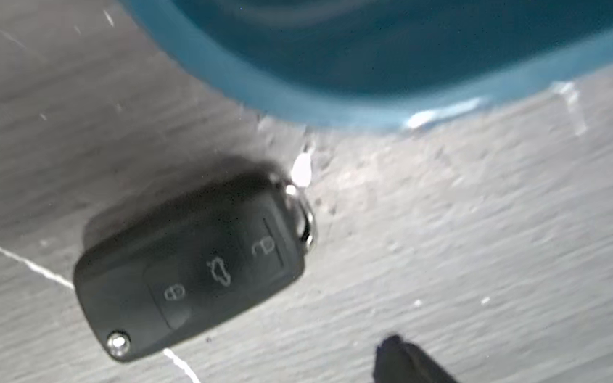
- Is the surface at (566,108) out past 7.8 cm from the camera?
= yep
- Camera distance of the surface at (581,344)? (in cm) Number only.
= 19.7
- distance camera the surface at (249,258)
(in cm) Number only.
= 13.7
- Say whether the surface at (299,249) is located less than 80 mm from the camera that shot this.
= nope
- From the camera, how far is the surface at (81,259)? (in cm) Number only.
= 12.7
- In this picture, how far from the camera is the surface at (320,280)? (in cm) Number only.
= 16.5
